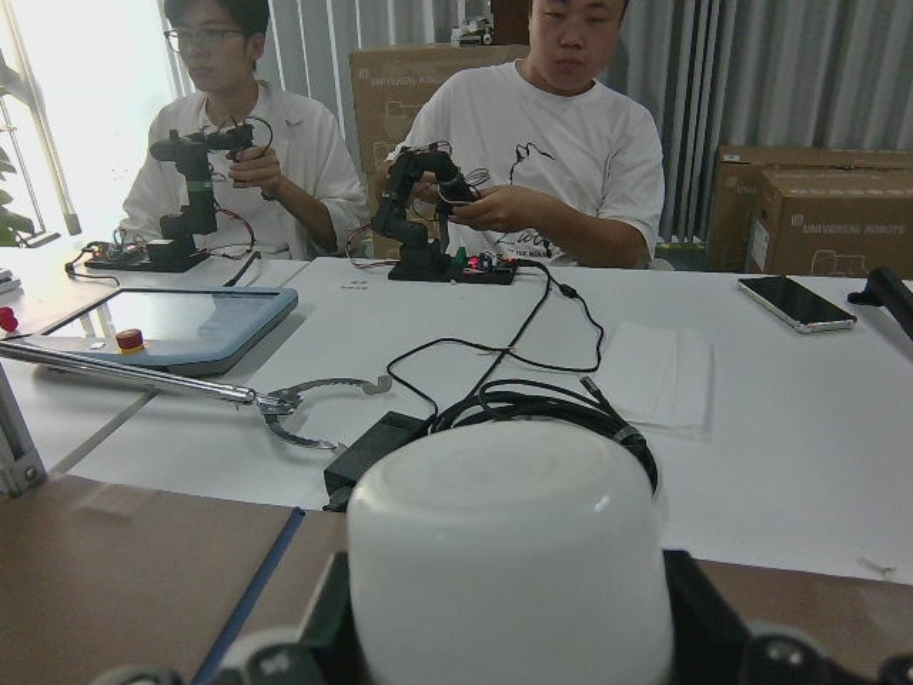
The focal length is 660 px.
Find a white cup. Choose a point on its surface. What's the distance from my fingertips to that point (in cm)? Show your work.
Where the fingertips would meet: at (508, 581), depth: about 16.0 cm
White cup: at (505, 555), depth: about 10.5 cm
Forward = object depth - fingertip depth = 10.5 - 16.0 = -5.5 cm
Right of the fingertips: about -0.4 cm
Down from the fingertips: about -2.4 cm
Total distance = sqrt(forward^2 + right^2 + down^2) = sqrt((-5.5)^2 + (-0.4)^2 + (-2.4)^2) = 6.0 cm
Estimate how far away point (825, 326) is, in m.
0.836
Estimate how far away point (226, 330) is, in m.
0.840
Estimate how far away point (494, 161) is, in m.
1.370
